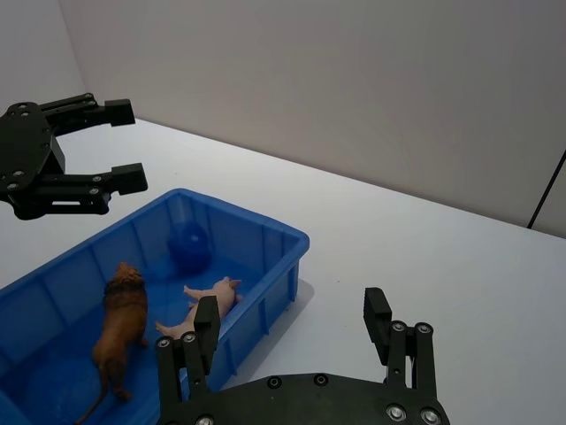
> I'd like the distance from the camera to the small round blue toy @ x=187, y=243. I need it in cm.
About 37.3 cm from the camera.
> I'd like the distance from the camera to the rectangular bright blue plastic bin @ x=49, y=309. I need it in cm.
About 30.3 cm from the camera.
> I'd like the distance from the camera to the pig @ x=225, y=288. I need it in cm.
About 33.3 cm from the camera.
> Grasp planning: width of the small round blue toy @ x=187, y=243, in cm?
About 4.1 cm across.
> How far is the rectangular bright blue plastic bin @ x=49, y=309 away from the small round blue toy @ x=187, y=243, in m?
0.135 m or so.
